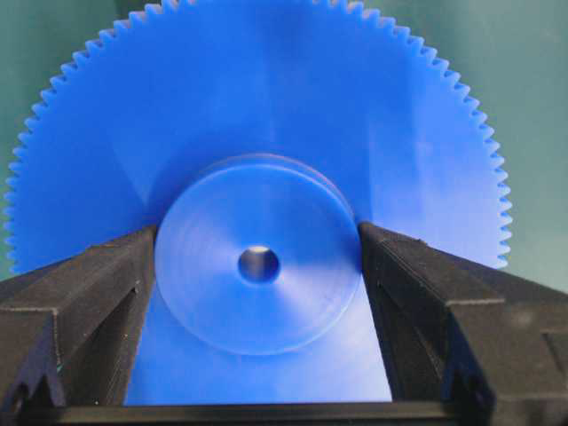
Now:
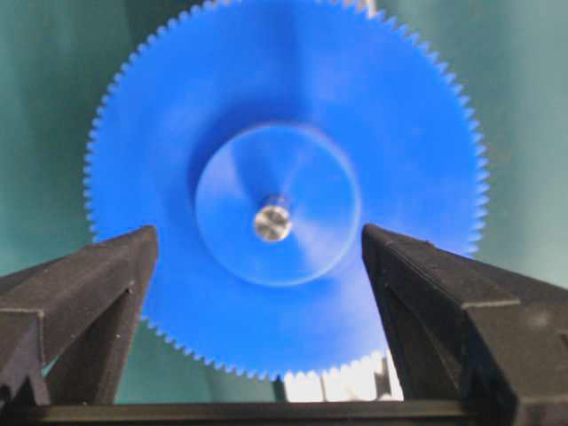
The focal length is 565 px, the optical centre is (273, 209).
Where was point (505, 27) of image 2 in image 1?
[467, 35]
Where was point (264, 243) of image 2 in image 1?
moved
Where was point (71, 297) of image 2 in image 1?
on the gripper
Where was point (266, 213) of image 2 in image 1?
moved
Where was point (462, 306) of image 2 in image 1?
on the gripper
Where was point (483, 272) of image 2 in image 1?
on the gripper
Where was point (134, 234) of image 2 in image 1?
on the gripper
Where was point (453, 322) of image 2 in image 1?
on the gripper
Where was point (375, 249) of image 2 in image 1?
on the gripper
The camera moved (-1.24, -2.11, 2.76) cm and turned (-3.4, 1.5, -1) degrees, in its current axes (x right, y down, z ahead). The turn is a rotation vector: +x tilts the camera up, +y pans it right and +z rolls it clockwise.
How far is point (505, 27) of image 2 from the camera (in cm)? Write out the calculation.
Same point in image 1: (467, 35)
Lens distortion: small
Corrected for the turn = (467, 35) rotated by (3.4, -1.5, 1) degrees = (458, 3)
Shift in x = 458 - 505 = -47 px
Pixels from centre = 458 - 273 = 185 px
Depth = (focal length × move right - pixels from centre × move ahead) / shift = (565 × (-1.24) - 185 × 2.76) / (-47) = (-700.6 - 510.6) / (-47) = -1211.2 / (-47) = 25.8 cm
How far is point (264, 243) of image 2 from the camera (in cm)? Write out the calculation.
Same point in image 1: it moved, so can't triangulate
Depth ≈ 20.6 cm
